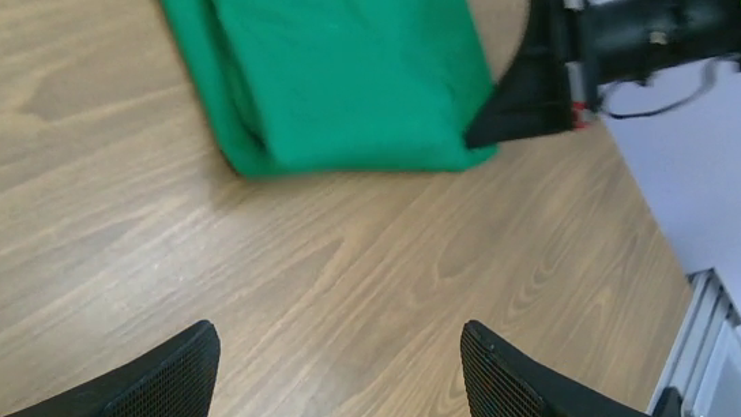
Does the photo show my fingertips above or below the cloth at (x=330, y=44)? Below.
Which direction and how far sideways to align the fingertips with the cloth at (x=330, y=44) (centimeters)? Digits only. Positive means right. -1.4
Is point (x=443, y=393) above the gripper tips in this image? No.
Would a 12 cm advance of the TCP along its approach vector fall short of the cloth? Yes.
